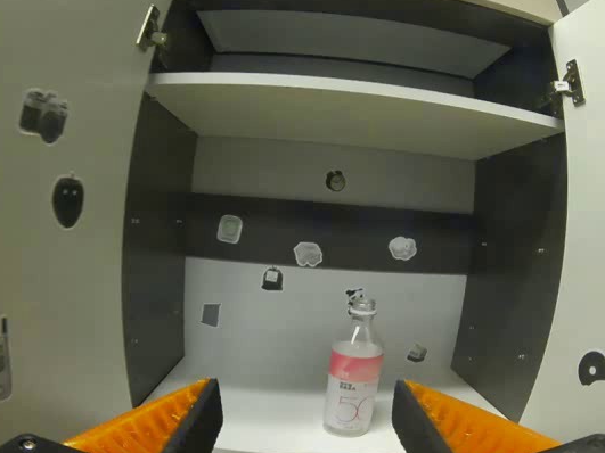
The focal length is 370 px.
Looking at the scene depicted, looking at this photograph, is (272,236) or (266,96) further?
(272,236)

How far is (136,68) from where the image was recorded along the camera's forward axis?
0.968 ft

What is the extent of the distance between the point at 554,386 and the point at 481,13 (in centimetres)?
51.4

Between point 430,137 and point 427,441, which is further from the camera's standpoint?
point 430,137

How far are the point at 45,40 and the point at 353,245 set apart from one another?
0.52 m

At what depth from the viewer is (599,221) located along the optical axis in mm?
267

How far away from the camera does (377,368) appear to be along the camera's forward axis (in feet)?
1.23

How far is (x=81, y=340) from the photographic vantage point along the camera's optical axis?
0.24 metres

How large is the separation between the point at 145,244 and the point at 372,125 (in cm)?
33.3

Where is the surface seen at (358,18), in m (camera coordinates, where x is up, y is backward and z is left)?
(0.341, -0.442, -0.078)

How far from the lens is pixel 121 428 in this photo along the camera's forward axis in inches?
3.69

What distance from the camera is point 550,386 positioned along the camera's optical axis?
285 millimetres

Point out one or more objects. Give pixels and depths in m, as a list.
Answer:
- bottle (353,373): 0.367 m

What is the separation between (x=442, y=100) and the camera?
349 millimetres

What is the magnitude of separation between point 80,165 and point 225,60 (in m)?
0.47

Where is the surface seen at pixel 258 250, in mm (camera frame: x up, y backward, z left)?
(-45, -585, 72)

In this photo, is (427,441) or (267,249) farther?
(267,249)

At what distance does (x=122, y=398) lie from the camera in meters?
0.30
